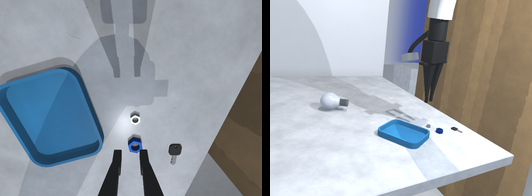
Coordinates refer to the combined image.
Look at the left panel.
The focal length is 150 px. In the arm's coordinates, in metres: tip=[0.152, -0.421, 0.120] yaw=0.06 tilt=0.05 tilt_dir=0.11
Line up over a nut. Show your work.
Nut: at (135, 121)
Spot straight below the gripper: (127, 113)
Gap right in the image ≈ 0.011 m
Gap up in the image ≈ -0.012 m
Image right, in the arm's axes = (cos(yaw), sin(yaw)) = (cos(0.06), sin(0.06)) = (0.998, 0.060)
Image up, in the arm's axes = (-sin(yaw), cos(yaw)) = (-0.060, 0.998)
Move = gap right · image right + gap up · image up = 0.011 · (0.998, 0.060) + (-0.012) · (-0.060, 0.998) = (0.012, -0.011) m
Target = tip + move = (0.152, -0.421) + (0.012, -0.011) = (0.164, -0.432) m
Distance to move = √(0.012² + (-0.011)²) = 0.016 m
Lined up to begin with (within 0.02 m)? 0.016 < 0.02, so yes
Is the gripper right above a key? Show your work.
Key: at (174, 151)
Spot straight below the gripper: (127, 113)
Gap right in the image ≈ 0.073 m
Gap up in the image ≈ -0.067 m
Image right, in the arm's axes = (cos(yaw), sin(yaw)) = (cos(0.06), sin(0.06)) = (0.998, 0.060)
Image up, in the arm's axes = (-sin(yaw), cos(yaw)) = (-0.060, 0.998)
Move = gap right · image right + gap up · image up = 0.073 · (0.998, 0.060) + (-0.067) · (-0.060, 0.998) = (0.077, -0.062) m
Target = tip + move = (0.152, -0.421) + (0.077, -0.062) = (0.229, -0.483) m
Distance to move = √(0.077² + (-0.062)²) = 0.099 m
Lined up (within 0.02 m)? 0.099 ≥ 0.02, so no
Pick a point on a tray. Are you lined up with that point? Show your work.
Tray: at (52, 116)
Spot straight below the gripper: (127, 113)
Gap right in the image ≈ -0.101 m
Gap up in the image ≈ -0.001 m
Image right, in the arm's axes = (cos(yaw), sin(yaw)) = (cos(0.06), sin(0.06)) = (0.998, 0.060)
Image up, in the arm's axes = (-sin(yaw), cos(yaw)) = (-0.060, 0.998)
Move = gap right · image right + gap up · image up = -0.101 · (0.998, 0.060) + (-0.001) · (-0.060, 0.998) = (-0.101, -0.007) m
Target = tip + move = (0.152, -0.421) + (-0.101, -0.007) = (0.051, -0.428) m
Distance to move = √((-0.101)² + (-0.007)²) = 0.101 m
Lined up (within 0.02 m)? 0.101 ≥ 0.02, so no
